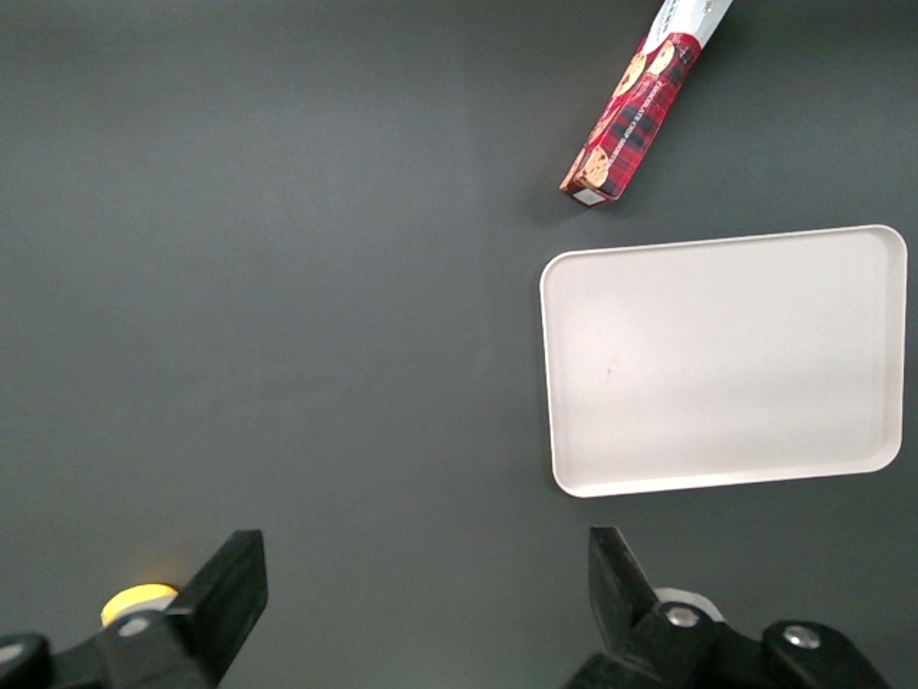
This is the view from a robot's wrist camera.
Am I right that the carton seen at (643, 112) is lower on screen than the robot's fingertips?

no

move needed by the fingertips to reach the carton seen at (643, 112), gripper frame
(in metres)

right by 0.167; up by 0.201; forward by 0.344

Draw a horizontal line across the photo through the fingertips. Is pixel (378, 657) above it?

no

